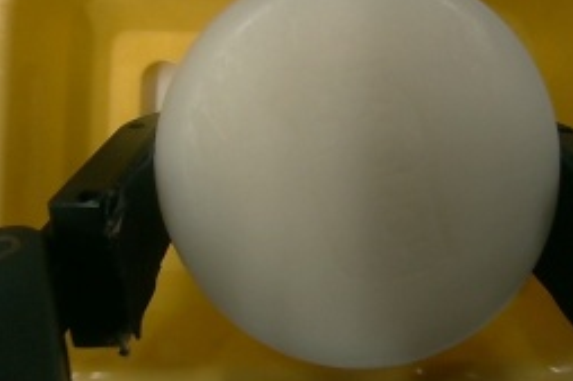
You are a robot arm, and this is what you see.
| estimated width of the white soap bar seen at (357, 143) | 6 cm |
